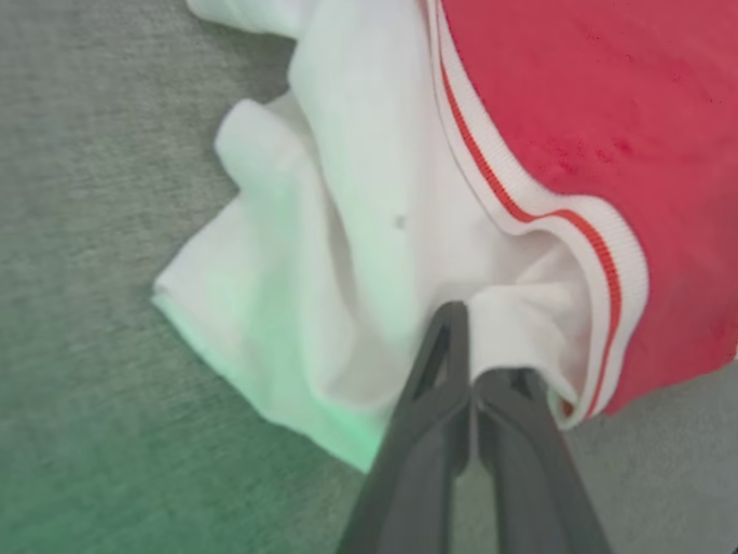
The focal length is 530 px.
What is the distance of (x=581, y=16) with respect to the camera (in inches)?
6.17

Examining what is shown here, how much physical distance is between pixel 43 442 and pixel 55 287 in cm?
2.6

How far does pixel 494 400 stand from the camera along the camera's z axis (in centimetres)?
7.4

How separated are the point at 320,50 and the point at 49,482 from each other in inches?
3.40

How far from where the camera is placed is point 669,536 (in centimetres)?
14.4

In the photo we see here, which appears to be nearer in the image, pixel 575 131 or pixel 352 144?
pixel 352 144

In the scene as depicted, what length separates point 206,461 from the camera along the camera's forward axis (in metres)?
0.109

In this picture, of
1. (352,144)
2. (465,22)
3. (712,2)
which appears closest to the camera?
(352,144)

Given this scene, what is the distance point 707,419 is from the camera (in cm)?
15.7

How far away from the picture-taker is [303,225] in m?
0.102

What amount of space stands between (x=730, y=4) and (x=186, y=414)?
0.823 ft

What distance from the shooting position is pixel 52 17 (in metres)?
0.108

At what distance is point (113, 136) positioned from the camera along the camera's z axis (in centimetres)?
10.9

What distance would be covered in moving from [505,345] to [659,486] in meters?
0.100

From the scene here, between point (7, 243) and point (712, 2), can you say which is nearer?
point (7, 243)

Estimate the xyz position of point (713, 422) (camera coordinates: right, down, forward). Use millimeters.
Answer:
(110, 48, 158)

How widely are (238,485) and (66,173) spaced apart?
2.58 inches

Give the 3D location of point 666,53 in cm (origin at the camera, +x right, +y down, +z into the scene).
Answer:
(10.5, -8.0, 17.0)

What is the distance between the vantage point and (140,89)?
0.111m

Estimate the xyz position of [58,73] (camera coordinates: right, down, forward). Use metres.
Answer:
(-0.057, -0.038, 0.107)

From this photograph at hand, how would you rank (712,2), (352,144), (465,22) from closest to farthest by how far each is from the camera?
(352,144)
(465,22)
(712,2)

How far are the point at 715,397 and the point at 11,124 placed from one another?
0.196 m

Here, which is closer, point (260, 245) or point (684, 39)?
point (260, 245)
